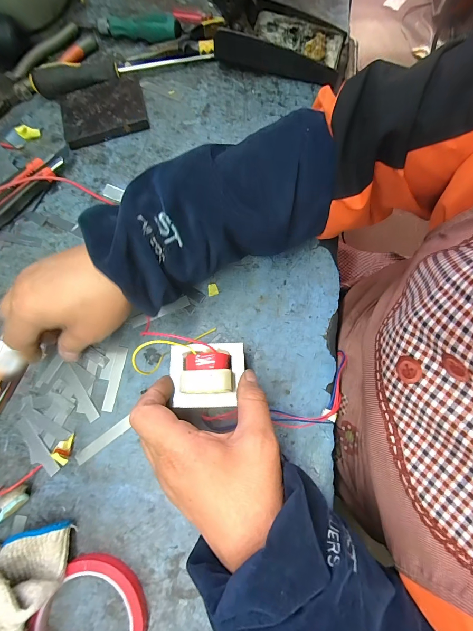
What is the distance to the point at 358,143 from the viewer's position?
0.782 ft

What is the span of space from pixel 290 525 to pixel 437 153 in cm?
27.1

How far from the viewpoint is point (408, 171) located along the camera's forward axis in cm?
23.7

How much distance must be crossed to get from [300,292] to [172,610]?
314mm

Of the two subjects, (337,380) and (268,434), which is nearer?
(268,434)

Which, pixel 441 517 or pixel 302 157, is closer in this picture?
pixel 441 517

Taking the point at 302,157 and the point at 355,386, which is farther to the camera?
the point at 355,386

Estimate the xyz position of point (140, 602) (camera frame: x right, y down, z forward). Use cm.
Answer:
(-8.2, 24.7, 25.9)

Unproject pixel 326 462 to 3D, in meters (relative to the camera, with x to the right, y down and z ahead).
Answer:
(0.086, 0.140, 0.285)

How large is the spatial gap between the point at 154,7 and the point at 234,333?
51.3cm

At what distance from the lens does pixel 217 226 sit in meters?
0.24

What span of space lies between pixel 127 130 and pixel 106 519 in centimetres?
43.5

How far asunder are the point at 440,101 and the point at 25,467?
1.512ft

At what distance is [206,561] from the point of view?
0.22 meters

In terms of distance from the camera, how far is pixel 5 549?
0.842 ft

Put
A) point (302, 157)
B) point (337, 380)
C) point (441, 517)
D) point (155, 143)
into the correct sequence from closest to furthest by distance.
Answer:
1. point (441, 517)
2. point (302, 157)
3. point (337, 380)
4. point (155, 143)

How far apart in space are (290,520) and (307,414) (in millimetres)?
117

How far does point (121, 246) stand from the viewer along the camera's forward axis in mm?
224

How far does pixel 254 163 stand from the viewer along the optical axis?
25.5 cm

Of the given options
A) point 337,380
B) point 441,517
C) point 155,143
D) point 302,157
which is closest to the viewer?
point 441,517

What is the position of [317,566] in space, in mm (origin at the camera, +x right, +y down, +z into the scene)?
(50, 156, 186)

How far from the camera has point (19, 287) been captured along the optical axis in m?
0.24

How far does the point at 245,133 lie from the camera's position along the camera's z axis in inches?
15.01
